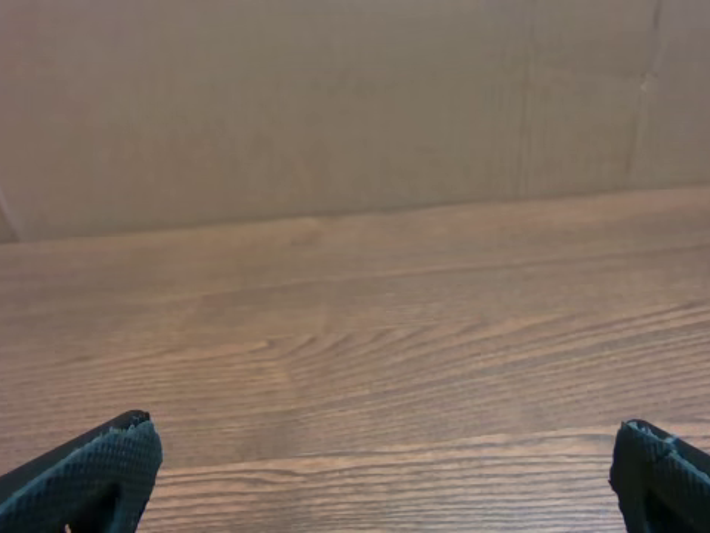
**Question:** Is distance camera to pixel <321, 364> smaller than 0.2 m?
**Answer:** nope

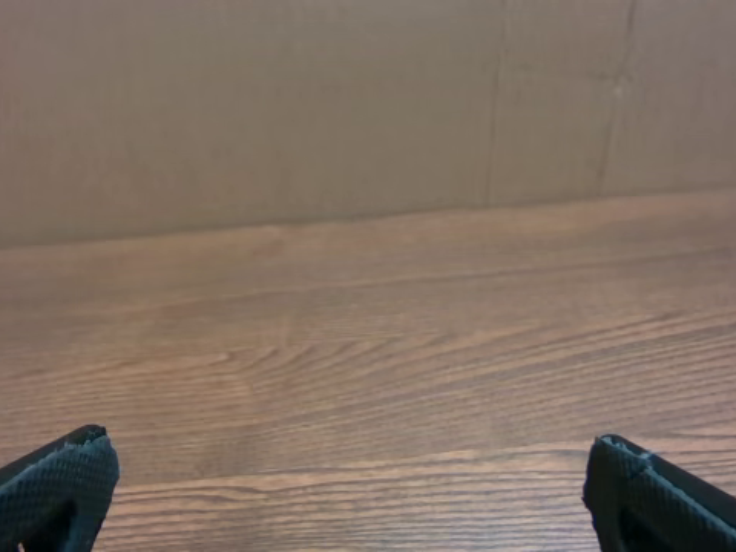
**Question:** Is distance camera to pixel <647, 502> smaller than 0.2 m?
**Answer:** yep

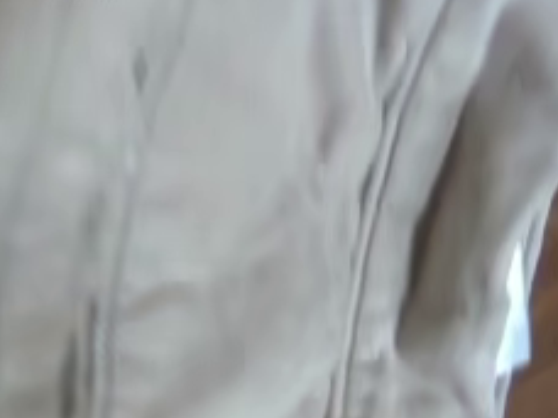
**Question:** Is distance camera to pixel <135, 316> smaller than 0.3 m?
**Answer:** yep

